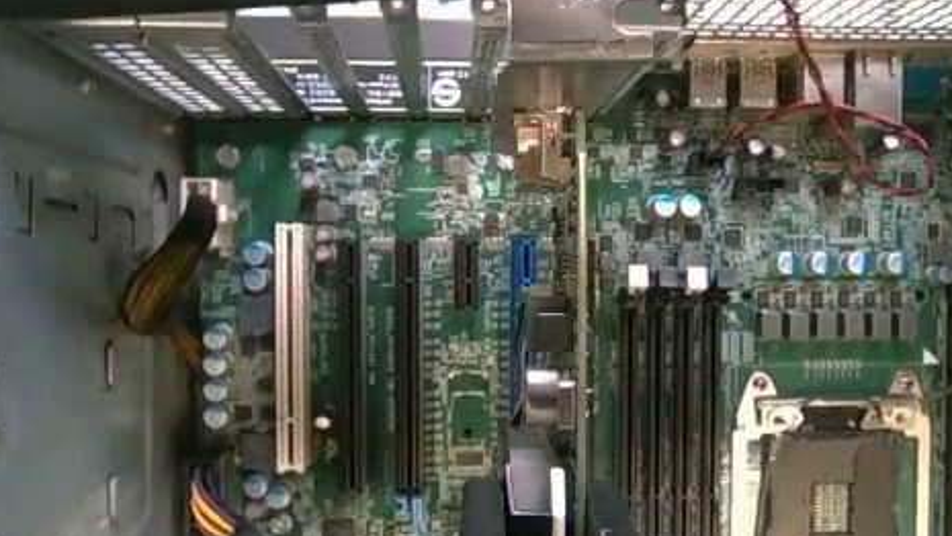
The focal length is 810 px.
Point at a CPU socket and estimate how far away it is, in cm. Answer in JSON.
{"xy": [828, 502], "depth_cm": 29.7}
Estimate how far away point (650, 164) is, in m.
0.294
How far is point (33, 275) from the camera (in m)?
0.189
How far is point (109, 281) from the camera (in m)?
0.233
